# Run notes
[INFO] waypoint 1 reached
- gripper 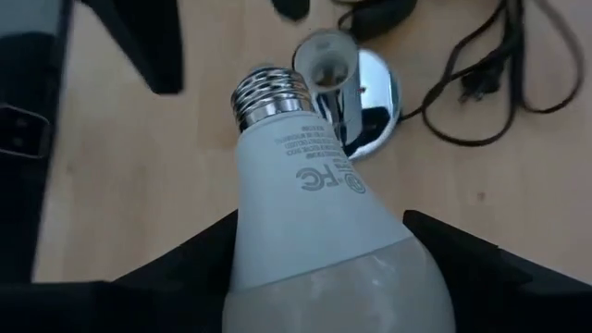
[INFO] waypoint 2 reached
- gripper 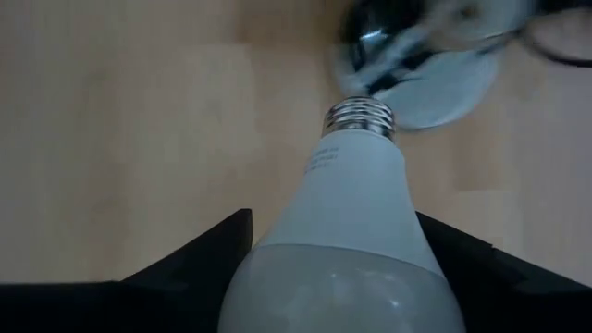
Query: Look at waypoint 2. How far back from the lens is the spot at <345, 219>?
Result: 2.7 in
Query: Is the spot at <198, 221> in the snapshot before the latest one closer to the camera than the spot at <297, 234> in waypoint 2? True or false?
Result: False
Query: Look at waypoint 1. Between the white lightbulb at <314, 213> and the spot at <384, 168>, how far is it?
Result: 6.9 in
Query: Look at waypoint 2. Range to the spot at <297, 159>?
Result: 7.6 in
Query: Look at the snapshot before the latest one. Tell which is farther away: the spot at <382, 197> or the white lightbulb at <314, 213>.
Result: The spot at <382, 197>
